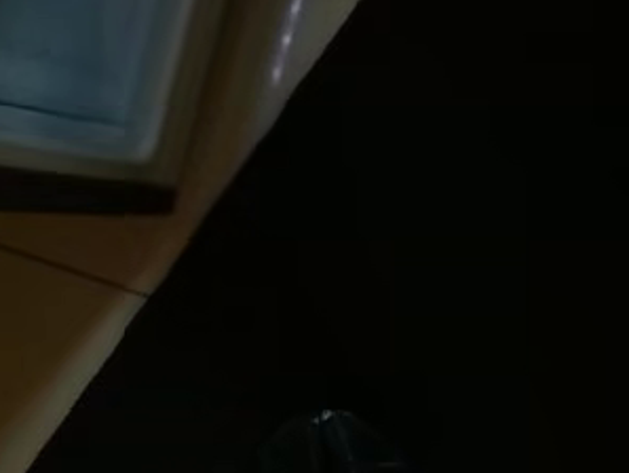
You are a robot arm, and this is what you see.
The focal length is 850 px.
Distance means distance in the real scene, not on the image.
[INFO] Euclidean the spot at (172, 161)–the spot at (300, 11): 12.9 centimetres
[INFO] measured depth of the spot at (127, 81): 50.4 centimetres
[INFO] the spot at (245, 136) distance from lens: 58.6 centimetres
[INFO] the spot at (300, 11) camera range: 57.1 centimetres
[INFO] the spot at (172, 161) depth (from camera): 56.4 centimetres
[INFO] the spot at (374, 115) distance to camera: 56.5 centimetres
